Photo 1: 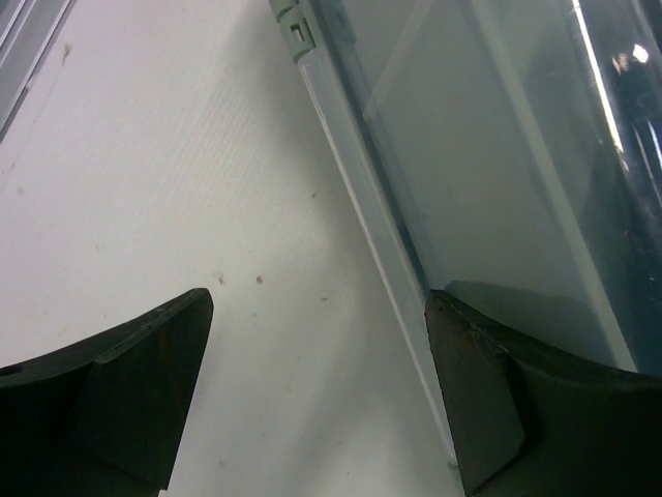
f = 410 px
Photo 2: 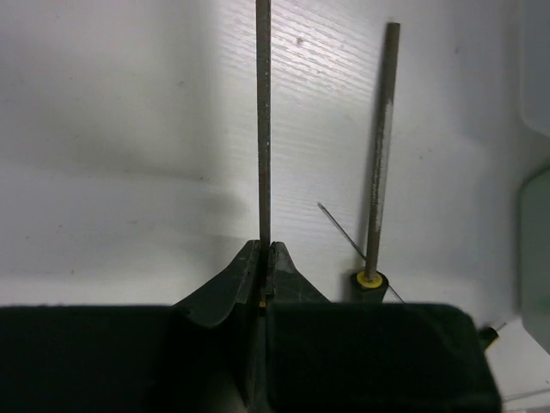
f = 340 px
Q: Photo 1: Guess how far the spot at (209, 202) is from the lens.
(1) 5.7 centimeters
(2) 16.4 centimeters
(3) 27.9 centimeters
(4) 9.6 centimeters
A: 3
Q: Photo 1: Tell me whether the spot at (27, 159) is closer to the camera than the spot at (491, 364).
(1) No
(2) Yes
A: 1
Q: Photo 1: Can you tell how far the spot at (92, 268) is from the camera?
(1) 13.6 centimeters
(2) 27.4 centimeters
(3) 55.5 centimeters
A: 2
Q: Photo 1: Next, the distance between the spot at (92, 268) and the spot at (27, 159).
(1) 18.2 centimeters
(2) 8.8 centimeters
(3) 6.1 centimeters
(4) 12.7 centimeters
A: 2
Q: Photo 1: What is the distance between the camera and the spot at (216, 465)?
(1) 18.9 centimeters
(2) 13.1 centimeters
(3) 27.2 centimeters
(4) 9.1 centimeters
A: 3
